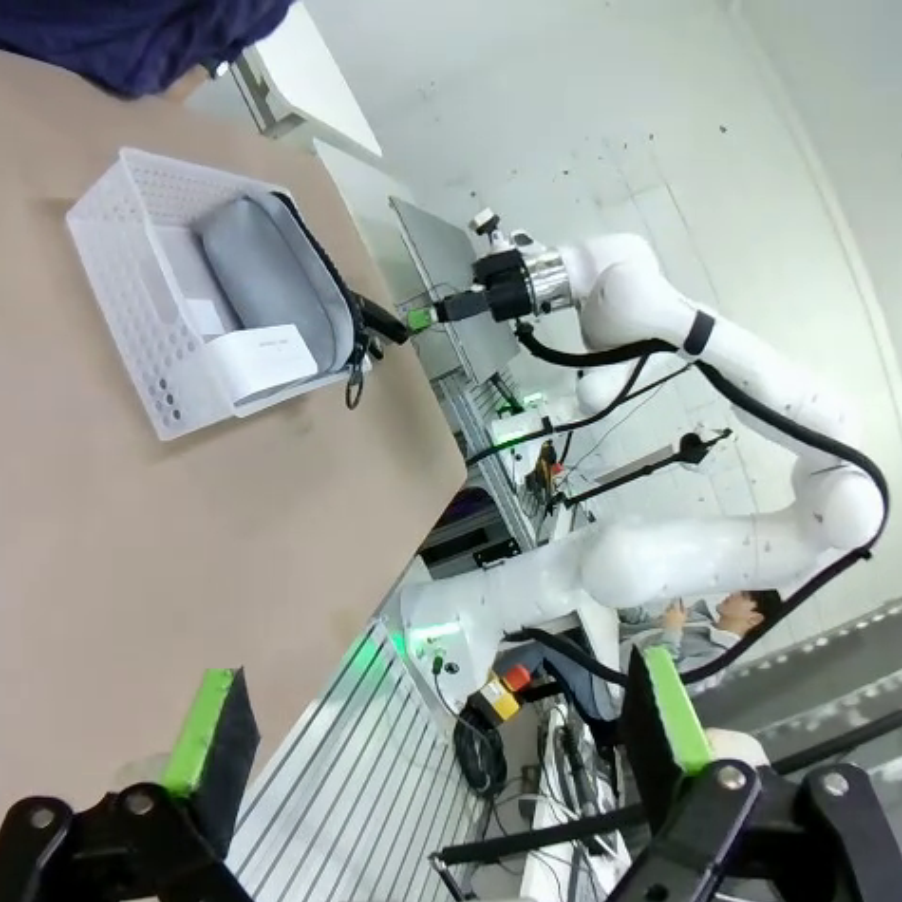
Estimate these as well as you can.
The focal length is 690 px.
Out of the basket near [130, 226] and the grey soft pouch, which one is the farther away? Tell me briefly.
It would be the grey soft pouch.

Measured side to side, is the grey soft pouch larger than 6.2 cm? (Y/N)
Y

